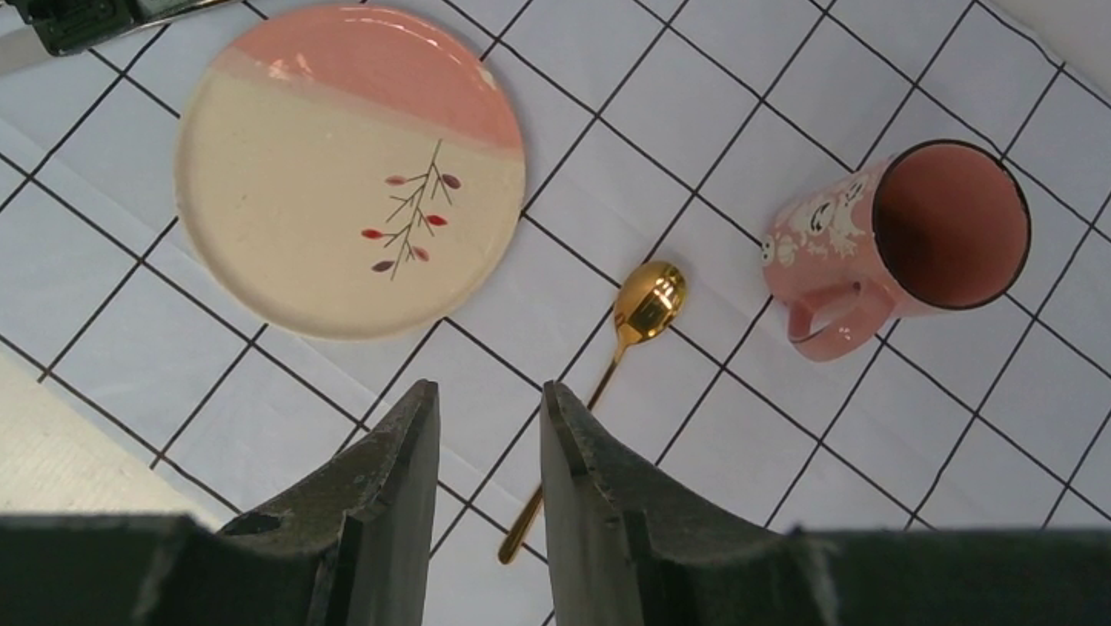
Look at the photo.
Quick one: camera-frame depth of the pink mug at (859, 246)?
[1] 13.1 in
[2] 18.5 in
1
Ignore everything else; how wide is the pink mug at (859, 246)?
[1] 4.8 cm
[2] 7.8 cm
2
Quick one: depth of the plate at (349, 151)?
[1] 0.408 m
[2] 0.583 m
1
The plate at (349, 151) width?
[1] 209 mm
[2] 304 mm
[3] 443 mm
1
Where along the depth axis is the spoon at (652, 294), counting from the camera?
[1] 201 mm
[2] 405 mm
2
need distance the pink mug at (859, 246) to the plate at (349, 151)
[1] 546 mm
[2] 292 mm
2
